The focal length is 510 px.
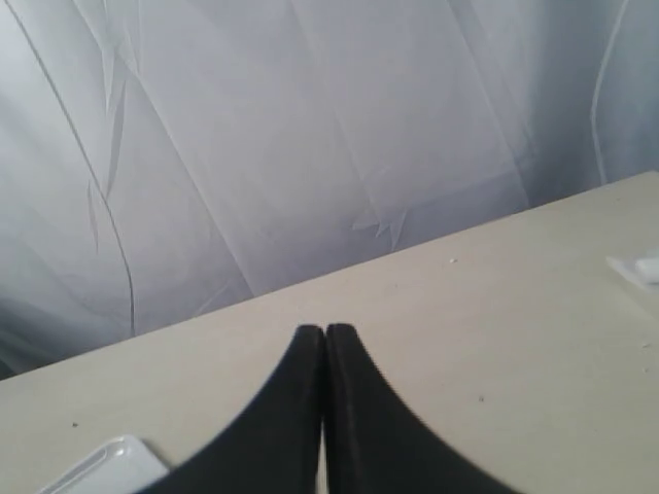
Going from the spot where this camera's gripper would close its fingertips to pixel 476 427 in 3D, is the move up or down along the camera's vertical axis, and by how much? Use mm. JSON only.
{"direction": "down", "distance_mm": 116}

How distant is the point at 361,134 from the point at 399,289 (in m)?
0.254

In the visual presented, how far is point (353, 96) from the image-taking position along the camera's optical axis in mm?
718

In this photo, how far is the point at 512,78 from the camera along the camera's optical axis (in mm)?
702

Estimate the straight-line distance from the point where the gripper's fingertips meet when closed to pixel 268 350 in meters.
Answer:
0.477

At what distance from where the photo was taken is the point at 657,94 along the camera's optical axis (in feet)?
2.319

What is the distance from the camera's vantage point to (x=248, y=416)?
0.078 metres

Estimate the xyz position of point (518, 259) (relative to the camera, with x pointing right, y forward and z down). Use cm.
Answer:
(21.1, 56.6, 3.8)

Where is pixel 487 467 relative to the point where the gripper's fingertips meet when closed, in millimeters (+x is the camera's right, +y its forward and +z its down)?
(106, 221, 129)

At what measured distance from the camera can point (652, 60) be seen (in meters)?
0.689

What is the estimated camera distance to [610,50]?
26.98 inches

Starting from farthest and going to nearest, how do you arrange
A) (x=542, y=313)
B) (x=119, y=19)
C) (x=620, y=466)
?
(x=119, y=19) → (x=542, y=313) → (x=620, y=466)

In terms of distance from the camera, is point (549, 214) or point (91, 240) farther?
point (91, 240)

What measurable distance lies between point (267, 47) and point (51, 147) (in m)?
0.363

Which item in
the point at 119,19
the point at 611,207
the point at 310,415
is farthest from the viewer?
the point at 119,19

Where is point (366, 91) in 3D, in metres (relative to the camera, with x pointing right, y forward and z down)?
(0.053, 0.714, -0.189)

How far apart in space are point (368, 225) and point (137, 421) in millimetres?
421

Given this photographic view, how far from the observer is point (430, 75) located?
0.703m

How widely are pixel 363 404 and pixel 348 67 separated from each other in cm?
66.9

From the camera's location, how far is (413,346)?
1.604 ft

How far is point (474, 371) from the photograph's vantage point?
1.405ft

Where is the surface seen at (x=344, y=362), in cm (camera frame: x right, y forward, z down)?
(0.3, 9.6, 2.6)

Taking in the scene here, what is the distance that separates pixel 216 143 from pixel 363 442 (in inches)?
28.45

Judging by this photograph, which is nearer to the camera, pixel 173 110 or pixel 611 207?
pixel 611 207

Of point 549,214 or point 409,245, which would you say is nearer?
point 549,214

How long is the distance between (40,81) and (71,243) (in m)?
0.257

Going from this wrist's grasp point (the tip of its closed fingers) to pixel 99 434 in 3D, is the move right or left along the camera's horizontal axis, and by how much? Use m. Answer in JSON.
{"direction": "left", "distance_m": 0.243}
